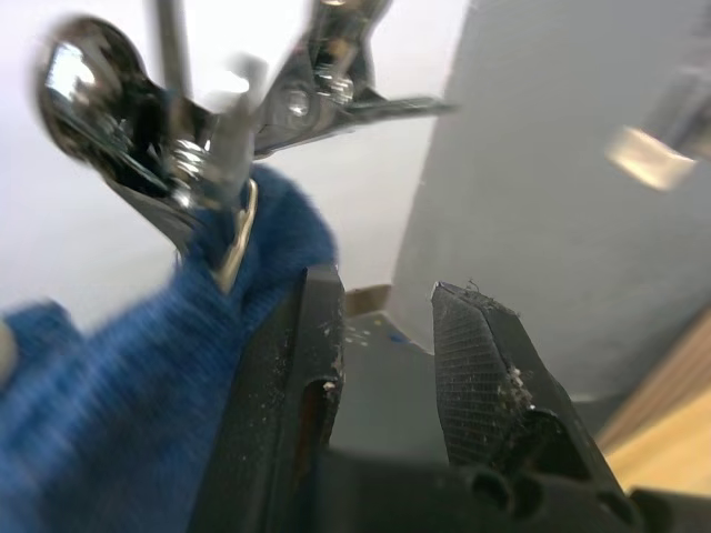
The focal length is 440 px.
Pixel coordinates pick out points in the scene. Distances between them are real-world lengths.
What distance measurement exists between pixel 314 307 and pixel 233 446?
2.7cm

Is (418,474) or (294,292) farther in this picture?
(294,292)

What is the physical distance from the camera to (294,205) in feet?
0.367

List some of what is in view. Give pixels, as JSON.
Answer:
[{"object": "blue sock", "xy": [134, 389]}]

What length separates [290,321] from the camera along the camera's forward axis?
7.7 cm

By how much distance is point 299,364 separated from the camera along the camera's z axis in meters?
0.067

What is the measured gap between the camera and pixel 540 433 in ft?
0.210

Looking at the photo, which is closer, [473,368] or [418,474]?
[418,474]

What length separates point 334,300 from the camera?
0.263 ft

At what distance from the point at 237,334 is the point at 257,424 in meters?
0.031

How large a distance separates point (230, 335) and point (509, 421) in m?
0.054

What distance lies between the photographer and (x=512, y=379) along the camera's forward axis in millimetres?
67

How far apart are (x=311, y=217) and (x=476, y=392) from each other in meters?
0.062

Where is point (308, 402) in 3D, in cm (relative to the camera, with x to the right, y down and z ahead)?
(-0.7, 2.0, 6.4)

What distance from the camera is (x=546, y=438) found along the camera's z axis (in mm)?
64

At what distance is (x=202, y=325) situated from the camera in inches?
3.40

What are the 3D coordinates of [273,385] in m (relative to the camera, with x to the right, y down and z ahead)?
(-0.012, 0.018, 0.065)
